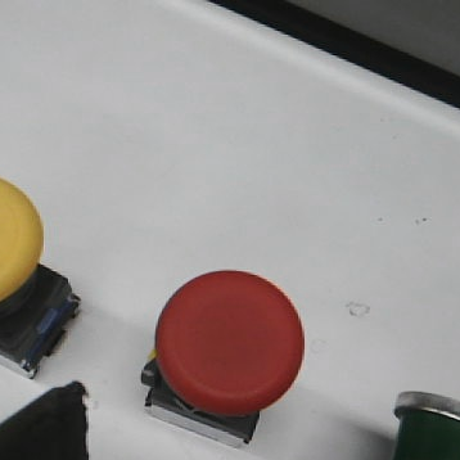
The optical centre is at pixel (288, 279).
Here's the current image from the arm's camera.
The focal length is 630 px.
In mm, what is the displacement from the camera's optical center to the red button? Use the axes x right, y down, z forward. -15, 13, 161
